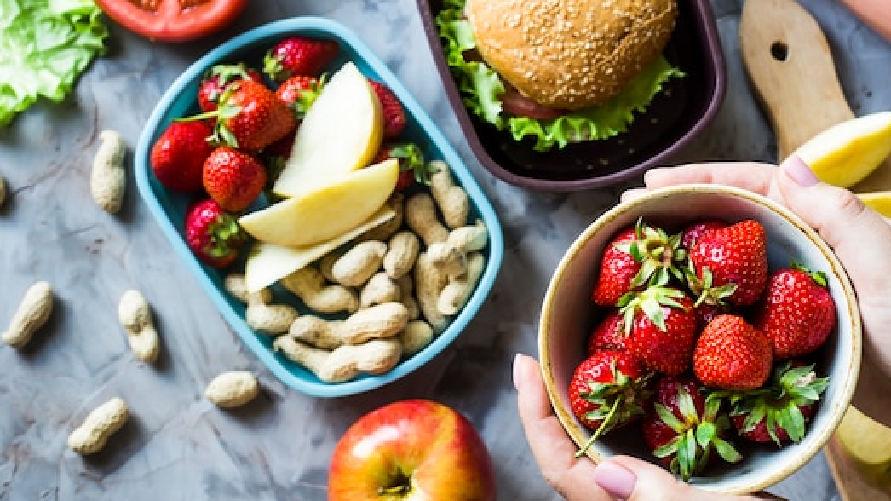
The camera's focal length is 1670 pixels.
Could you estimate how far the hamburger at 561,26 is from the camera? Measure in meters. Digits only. 0.772
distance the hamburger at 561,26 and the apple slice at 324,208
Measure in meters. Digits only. 0.138
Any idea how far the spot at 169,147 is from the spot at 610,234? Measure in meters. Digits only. 0.246
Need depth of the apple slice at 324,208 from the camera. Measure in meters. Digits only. 0.773
